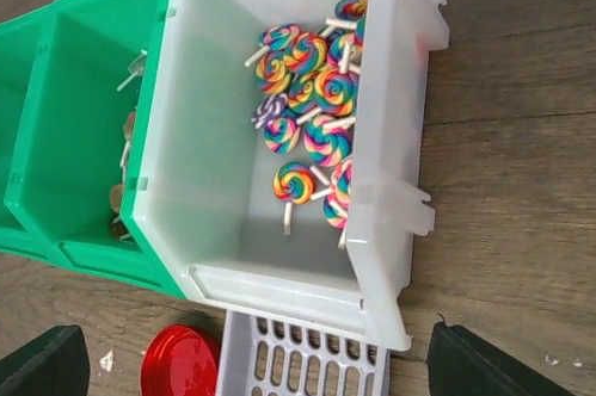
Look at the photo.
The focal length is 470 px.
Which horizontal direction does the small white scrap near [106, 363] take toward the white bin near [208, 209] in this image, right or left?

Right.

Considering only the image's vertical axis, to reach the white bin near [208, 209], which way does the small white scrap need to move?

Up.

